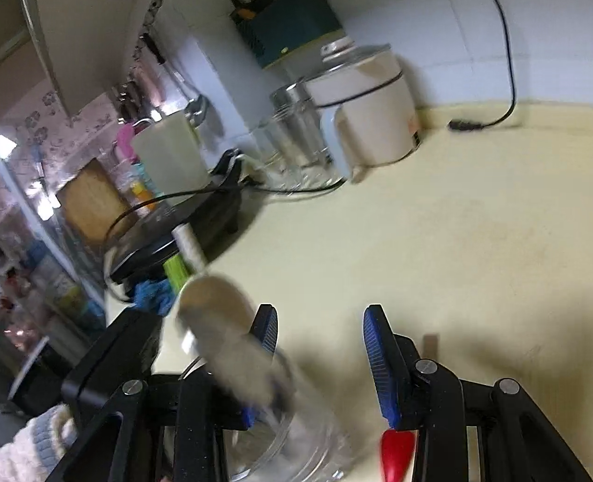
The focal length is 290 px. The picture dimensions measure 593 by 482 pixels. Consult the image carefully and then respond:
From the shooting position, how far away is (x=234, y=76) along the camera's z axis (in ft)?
1.85

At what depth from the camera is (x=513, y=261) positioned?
8.04 inches

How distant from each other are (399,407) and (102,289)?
5.303 feet

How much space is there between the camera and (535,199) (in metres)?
0.24

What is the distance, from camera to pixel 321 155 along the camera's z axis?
510 mm

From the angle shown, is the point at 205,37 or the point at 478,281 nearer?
the point at 478,281

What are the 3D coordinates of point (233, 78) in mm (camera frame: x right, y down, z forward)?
(-148, -366, 564)

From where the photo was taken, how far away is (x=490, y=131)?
378 millimetres

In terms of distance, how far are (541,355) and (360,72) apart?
400mm

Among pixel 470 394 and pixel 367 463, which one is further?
pixel 367 463

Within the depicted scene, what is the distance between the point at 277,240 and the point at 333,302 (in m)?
0.18

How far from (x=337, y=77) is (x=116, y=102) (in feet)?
4.37

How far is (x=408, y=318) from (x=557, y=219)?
0.633ft

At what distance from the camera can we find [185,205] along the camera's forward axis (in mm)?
502

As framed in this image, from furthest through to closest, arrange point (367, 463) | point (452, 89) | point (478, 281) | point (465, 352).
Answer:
point (452, 89)
point (478, 281)
point (465, 352)
point (367, 463)

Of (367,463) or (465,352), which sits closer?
(367,463)

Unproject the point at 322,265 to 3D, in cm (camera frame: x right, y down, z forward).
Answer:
(3.1, 2.9, 34.2)

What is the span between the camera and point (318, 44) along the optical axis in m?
0.50

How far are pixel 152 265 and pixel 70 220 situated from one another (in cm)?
106.8

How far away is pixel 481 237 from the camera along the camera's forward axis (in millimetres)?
246

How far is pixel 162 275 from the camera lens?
46.7 cm

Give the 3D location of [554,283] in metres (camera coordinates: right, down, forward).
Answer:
(0.212, 0.036, 0.163)

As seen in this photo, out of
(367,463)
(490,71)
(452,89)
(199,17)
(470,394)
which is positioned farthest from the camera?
(199,17)
